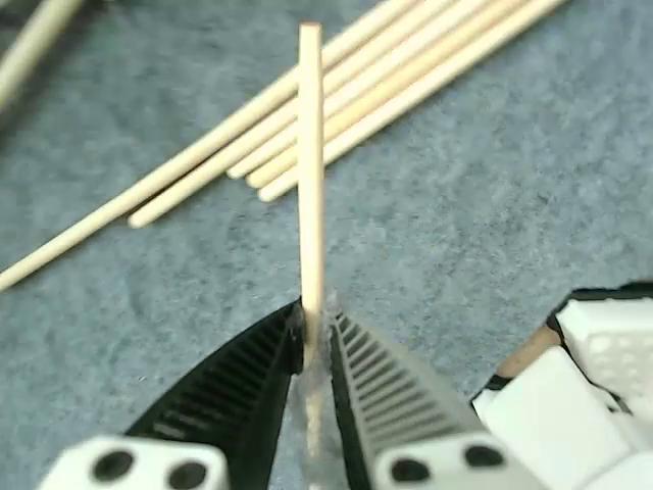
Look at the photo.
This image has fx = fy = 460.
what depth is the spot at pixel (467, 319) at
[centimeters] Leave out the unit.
19.1

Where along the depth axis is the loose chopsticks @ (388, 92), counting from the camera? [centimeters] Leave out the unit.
14.1

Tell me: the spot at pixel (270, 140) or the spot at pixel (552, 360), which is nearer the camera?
spot at pixel (270, 140)

